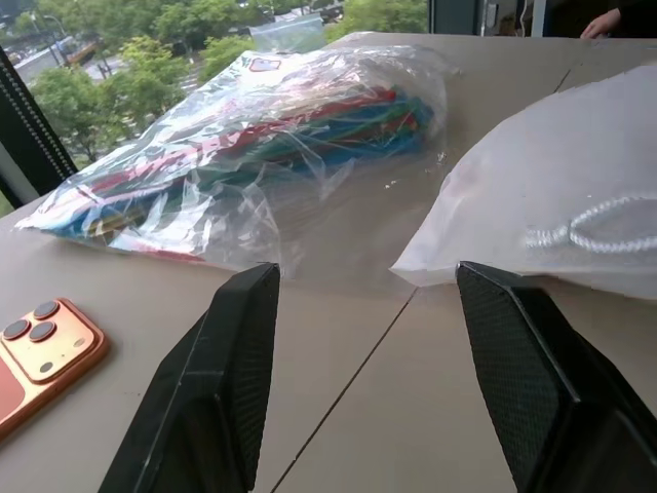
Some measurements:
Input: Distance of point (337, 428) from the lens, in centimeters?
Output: 17.5 centimeters
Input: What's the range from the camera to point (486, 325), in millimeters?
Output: 84 millimeters
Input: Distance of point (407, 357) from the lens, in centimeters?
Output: 19.8 centimeters
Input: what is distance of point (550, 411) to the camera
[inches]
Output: 2.4 inches
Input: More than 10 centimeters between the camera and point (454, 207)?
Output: yep
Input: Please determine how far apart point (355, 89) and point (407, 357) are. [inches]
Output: 10.0 inches
